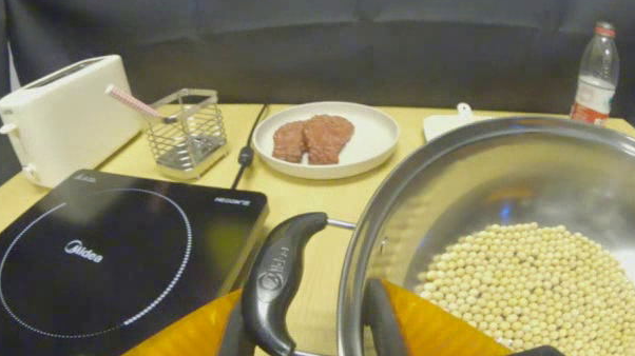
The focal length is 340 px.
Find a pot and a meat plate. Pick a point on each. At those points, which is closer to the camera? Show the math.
Pot: pixel (556, 172), depth ≈ 21.0 cm
Meat plate: pixel (369, 130), depth ≈ 52.2 cm
Comparison: 21.0 < 52.2
Closer to the camera: pot
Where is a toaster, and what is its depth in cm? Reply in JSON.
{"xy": [69, 124], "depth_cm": 42.7}
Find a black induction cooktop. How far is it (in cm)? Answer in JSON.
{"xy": [130, 245], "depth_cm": 25.0}
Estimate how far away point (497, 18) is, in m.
0.479
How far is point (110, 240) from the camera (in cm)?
25.5
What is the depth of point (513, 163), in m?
0.212
